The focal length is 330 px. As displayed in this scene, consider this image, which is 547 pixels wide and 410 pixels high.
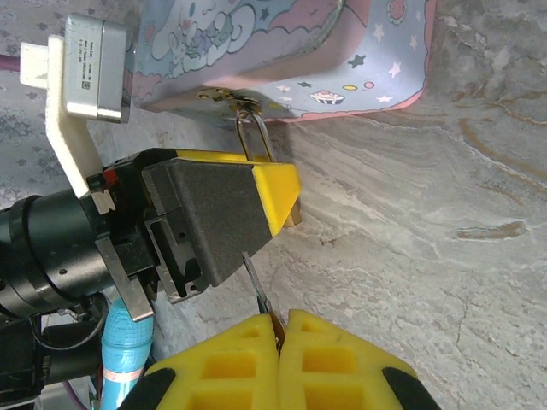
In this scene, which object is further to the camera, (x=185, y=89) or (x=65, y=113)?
(x=185, y=89)

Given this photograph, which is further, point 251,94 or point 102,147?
point 102,147

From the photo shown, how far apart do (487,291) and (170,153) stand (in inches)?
7.00

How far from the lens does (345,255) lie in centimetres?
18.2

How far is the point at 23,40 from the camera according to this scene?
1.793ft

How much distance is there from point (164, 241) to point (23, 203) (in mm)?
74

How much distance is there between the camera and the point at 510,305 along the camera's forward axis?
12.7 cm

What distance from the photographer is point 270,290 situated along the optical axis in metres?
0.220

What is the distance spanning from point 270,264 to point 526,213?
0.143 m

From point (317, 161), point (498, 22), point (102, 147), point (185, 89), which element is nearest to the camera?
point (498, 22)

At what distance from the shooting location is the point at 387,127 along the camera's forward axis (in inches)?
6.73

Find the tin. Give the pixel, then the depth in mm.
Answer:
(282,51), 123 mm

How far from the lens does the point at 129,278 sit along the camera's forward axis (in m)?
0.140

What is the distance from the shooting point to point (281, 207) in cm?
16.7

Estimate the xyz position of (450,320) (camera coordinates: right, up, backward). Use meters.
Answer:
(0.075, -0.049, -0.141)

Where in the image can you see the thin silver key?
(257, 283)

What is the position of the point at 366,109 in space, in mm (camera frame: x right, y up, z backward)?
(48, 50, -174)

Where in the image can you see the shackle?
[257,139]

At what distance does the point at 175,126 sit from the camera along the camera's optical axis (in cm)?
33.9
